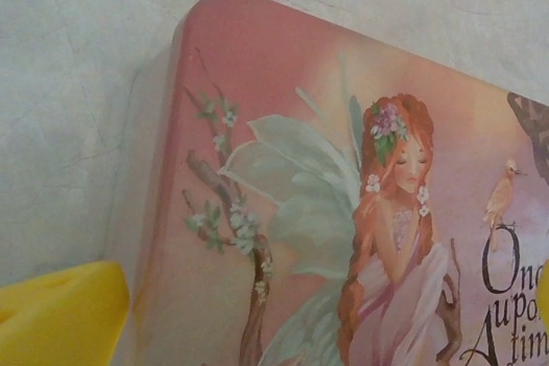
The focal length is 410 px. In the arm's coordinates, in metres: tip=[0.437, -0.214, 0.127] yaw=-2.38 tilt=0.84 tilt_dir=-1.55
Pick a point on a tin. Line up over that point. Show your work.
Tin: pixel (313, 189)
Spot straight below the gripper: (291, 269)
Gap right in the picture ≈ 0.007 m
Gap up in the picture ≈ 0.021 m
Picture right, in the arm's axes = (cos(yaw), sin(yaw)) = (cos(-2.38), sin(-2.38)) = (-0.724, -0.690)
Picture up, in the arm's axes = (-sin(yaw), cos(yaw)) = (0.690, -0.724)
Move = gap right × picture right + gap up × picture up = 0.007 × (-0.724, -0.690) + 0.021 × (0.690, -0.724) = (0.009, -0.020) m
New position = tip + move = (0.437, -0.214) + (0.009, -0.020) = (0.446, -0.234) m
Length of the move = √(0.009² + (-0.020)²) = 0.022 m
Lined up before the move (within 0.02 m)? 0.022 ≥ 0.02, so no
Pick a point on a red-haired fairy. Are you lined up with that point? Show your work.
Red-haired fairy: pixel (398, 189)
Spot straight below the gripper: (291, 269)
Gap right in the picture ≈ 0.040 m
Gap up in the picture ≈ 0.020 m
Picture right, in the arm's axes = (cos(yaw), sin(yaw)) = (cos(-2.38), sin(-2.38)) = (-0.724, -0.690)
Picture up, in the arm's axes = (-sin(yaw), cos(yaw)) = (0.690, -0.724)
Move = gap right × picture right + gap up × picture up = 0.040 × (-0.724, -0.690) + 0.020 × (0.690, -0.724) = (-0.015, -0.042) m
New position = tip + move = (0.437, -0.214) + (-0.015, -0.042) = (0.422, -0.256) m
Length of the move = √((-0.015)² + (-0.042)²) = 0.045 m
Lined up (within 0.02 m)? 0.045 ≥ 0.02, so no
